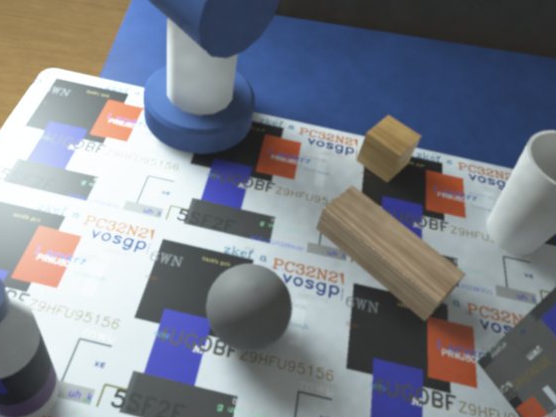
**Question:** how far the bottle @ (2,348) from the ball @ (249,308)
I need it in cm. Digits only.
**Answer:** 16.5

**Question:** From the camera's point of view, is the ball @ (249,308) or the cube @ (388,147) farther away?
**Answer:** cube

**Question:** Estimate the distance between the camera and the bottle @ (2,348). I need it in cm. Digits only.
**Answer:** 31.7

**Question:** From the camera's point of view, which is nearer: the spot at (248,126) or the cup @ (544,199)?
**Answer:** cup @ (544,199)

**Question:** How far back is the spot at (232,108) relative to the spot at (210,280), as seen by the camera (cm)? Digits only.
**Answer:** 8.5

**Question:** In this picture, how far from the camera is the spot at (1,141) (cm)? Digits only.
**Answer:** 54.8

